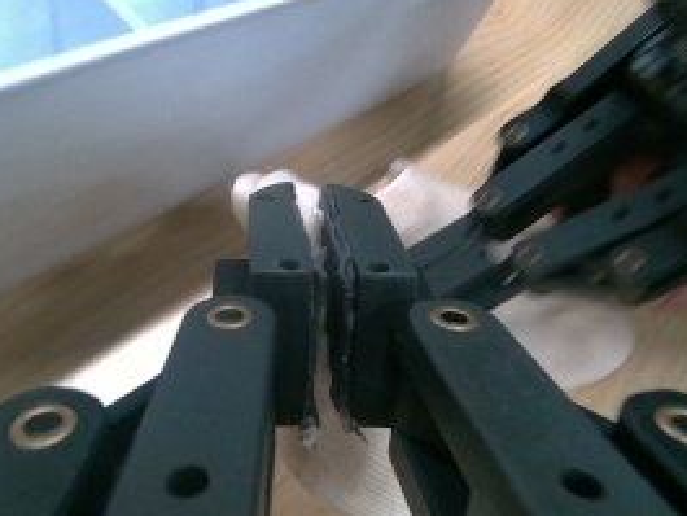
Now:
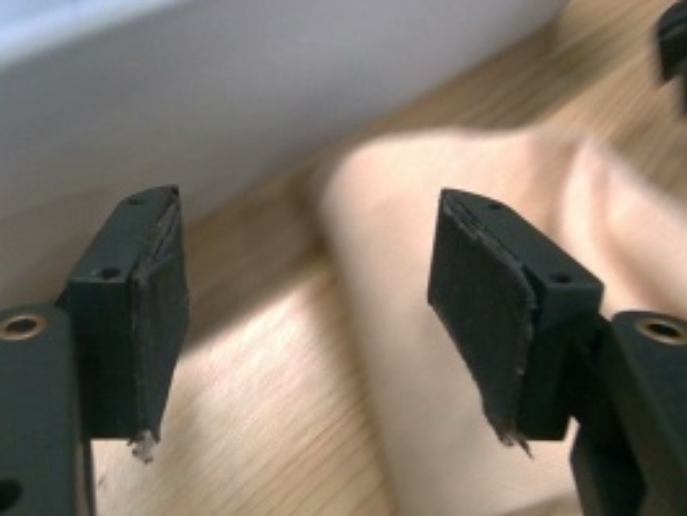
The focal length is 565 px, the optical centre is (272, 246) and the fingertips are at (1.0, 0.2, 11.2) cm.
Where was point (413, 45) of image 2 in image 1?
[324, 87]
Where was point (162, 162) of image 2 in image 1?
[125, 165]
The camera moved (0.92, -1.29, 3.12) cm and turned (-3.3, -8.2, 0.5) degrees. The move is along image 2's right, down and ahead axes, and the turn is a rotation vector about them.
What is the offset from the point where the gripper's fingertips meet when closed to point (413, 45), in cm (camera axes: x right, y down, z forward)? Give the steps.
Same point in image 1: (324, 87)
Lens distortion: small
With the camera's turn undone = (324, 87) rotated by (3.3, 8.2, -0.5) degrees = (407, 46)
Parallax in x = 407 − 413 = -6 px, too small to triangulate
Depth by eye ≈ 15.2 cm
Right of the camera = (x − centre x) × depth / focal length = (413 − 272) × 15.2 / 565 = 3.8 cm
Down from the camera = (y − centre y) × depth / focal length = (45 − 246) × 15.2 / 565 = -5.4 cm
Offset = (right, down, depth) − fingertips = (3.8, -5.4, 15.2) − (1.0, 0.2, 11.2) = (2.8, -5.6, 4.0) cm
Between the fingers? no
